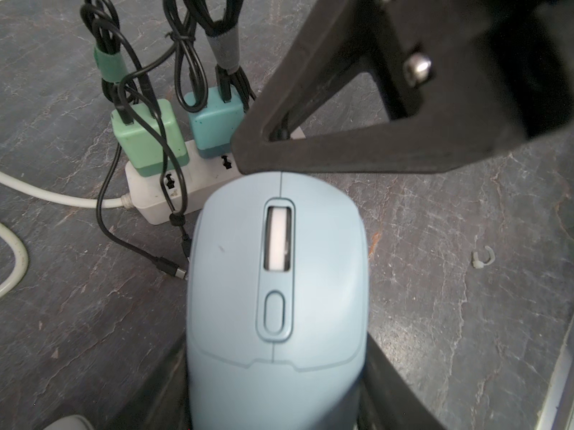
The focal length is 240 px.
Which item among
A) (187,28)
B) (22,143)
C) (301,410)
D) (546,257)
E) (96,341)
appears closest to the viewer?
(301,410)

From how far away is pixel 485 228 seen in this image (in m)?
0.248

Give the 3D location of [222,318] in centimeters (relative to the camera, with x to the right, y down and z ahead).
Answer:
(-1.9, 2.8, 7.0)

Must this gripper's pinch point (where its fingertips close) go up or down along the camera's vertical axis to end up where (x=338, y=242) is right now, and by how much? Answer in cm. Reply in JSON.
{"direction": "up", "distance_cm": 4.0}

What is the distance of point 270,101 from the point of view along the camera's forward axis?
8.4 cm

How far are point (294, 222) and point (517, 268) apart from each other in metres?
0.264

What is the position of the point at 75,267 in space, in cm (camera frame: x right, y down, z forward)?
(-17.0, 3.9, 18.3)

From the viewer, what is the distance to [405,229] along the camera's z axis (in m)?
0.236

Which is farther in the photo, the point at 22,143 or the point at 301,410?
the point at 22,143

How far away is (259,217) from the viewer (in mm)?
79

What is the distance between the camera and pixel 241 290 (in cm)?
7.1

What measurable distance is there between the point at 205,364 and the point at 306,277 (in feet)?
0.125

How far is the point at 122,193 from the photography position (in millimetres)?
212

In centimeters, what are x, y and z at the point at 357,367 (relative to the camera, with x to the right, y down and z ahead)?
(2.1, 4.3, 7.5)

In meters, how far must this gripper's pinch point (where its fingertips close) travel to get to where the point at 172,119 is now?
0.147

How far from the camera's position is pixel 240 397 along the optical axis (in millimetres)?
68

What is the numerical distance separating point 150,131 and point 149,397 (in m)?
0.140

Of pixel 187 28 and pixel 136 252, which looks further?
pixel 136 252

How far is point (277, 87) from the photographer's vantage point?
8.2 cm

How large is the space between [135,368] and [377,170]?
19.7cm

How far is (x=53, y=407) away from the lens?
0.151 m

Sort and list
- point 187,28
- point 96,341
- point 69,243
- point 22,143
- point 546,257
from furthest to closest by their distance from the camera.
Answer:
1. point 546,257
2. point 22,143
3. point 69,243
4. point 96,341
5. point 187,28

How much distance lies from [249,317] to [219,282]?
14 mm

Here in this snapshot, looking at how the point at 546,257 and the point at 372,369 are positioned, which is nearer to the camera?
the point at 372,369

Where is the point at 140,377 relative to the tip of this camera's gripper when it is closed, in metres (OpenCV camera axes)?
(-0.096, 0.058, 0.067)

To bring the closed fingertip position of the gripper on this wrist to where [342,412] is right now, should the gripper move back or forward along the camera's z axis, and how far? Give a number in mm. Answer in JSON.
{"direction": "back", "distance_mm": 23}
